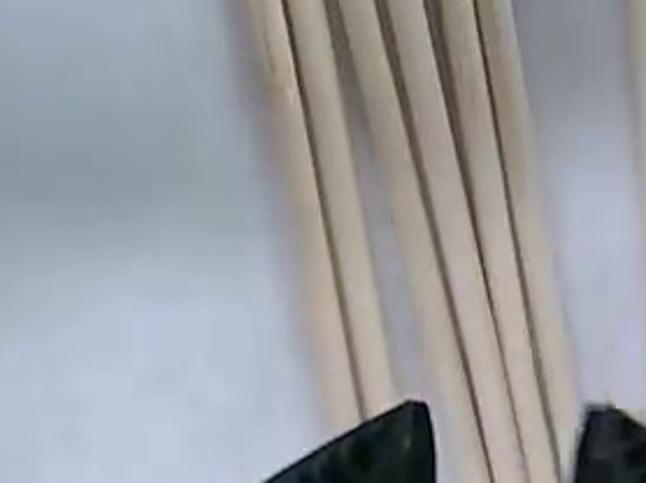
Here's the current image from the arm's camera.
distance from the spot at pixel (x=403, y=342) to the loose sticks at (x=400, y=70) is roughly 45 mm
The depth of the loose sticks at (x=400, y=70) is 171 mm.
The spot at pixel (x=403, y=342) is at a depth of 175 mm.
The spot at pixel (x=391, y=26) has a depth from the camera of 169 mm.
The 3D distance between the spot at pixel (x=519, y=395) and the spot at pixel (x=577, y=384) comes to 11 mm.
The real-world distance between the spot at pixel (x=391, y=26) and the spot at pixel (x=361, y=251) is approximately 36 mm.
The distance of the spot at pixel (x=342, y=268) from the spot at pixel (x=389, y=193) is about 14 mm.
